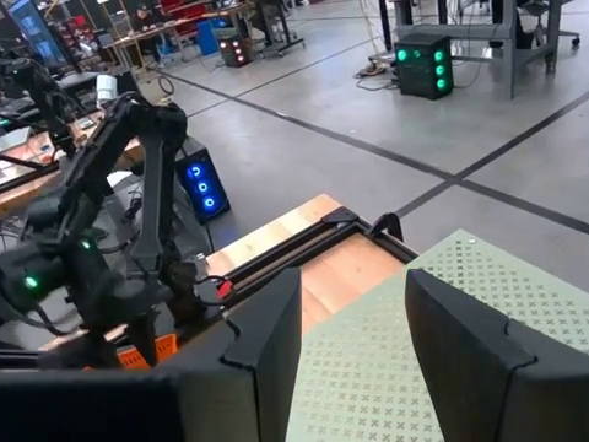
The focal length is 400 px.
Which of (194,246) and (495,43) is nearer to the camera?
(194,246)

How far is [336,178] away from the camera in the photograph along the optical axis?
2723 mm

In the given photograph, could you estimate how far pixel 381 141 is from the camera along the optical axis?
2.997 metres

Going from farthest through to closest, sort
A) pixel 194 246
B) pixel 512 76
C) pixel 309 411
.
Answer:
1. pixel 512 76
2. pixel 194 246
3. pixel 309 411

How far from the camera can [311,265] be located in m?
0.767

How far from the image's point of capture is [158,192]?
65.2 cm

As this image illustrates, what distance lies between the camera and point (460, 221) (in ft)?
6.665

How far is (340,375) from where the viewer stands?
0.390 meters

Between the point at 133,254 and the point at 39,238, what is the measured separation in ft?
0.471

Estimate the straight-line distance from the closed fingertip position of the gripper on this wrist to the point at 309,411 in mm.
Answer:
304

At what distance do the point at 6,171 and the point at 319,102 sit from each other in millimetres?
2876

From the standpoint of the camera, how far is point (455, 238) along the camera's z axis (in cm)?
49.5

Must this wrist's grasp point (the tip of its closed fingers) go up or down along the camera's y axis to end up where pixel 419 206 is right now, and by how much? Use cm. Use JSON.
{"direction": "up", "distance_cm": 9.8}

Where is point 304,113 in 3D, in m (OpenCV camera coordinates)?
(0.109, -1.051, 3.898)

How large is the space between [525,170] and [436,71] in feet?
4.648

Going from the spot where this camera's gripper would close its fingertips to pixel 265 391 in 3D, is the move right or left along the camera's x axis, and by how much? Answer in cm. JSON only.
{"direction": "left", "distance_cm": 2.2}

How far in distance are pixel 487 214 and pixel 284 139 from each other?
6.487ft

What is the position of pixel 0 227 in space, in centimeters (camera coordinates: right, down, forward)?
(-124.3, 2.9, 176.6)

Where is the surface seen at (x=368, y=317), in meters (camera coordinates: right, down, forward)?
(0.083, 0.106, 0.437)

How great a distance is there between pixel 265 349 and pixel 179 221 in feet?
7.000

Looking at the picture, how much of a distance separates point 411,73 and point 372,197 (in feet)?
5.371

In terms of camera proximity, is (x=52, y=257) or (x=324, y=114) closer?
(x=52, y=257)

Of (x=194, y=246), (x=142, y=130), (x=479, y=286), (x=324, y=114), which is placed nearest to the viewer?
(x=479, y=286)

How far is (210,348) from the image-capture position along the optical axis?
6.4 cm

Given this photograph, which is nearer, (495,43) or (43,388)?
(43,388)

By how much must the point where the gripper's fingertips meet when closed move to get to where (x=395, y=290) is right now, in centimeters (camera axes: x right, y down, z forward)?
(10.0, 6.3, 34.8)

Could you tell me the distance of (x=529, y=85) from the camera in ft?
10.262
